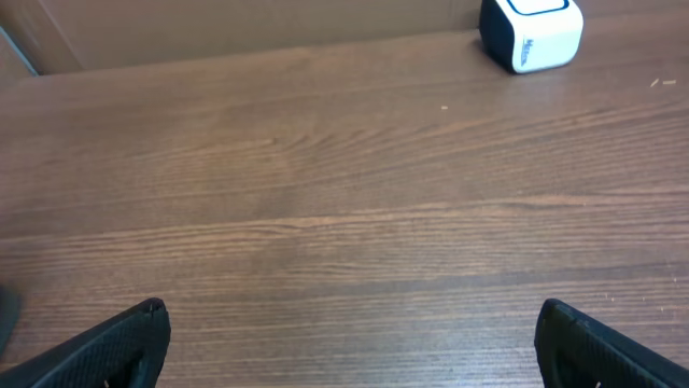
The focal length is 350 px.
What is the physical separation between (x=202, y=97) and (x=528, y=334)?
49.4cm

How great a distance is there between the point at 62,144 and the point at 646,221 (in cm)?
61.5

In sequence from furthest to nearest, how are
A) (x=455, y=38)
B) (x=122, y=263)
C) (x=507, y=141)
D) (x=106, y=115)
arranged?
(x=455, y=38), (x=106, y=115), (x=507, y=141), (x=122, y=263)

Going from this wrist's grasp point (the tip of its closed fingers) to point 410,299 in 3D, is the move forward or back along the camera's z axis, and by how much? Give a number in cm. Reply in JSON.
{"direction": "forward", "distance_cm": 14.9}

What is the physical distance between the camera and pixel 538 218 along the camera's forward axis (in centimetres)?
28.2

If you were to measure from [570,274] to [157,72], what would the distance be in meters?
0.614

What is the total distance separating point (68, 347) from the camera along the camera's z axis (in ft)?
0.220

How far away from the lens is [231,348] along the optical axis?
0.760 feet

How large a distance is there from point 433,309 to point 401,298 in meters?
0.023

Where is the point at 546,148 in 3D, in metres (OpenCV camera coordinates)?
(0.197, -0.046, 0.342)

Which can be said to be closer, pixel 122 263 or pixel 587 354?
pixel 587 354

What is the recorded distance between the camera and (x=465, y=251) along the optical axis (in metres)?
0.267

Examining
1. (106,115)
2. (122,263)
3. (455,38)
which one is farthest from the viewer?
(455,38)

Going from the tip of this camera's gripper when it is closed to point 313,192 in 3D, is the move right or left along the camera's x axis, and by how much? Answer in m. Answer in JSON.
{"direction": "left", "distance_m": 0.029}

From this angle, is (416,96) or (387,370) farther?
(416,96)

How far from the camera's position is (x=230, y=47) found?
0.609m

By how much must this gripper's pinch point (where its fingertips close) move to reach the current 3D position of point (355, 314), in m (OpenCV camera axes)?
(0.008, 0.048, 0.145)

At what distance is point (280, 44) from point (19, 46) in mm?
471

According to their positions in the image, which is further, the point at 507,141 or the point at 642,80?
the point at 642,80

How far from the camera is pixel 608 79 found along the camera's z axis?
419 millimetres

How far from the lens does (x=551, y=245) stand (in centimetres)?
26.3

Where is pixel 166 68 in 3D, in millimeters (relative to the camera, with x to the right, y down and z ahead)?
(-294, -207, 567)

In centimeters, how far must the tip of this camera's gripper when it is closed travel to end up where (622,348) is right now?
6.1

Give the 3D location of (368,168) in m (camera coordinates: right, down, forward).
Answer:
(0.022, -0.026, 0.345)

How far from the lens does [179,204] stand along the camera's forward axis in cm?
33.5

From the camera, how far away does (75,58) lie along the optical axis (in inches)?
24.93

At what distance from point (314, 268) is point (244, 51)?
485 millimetres
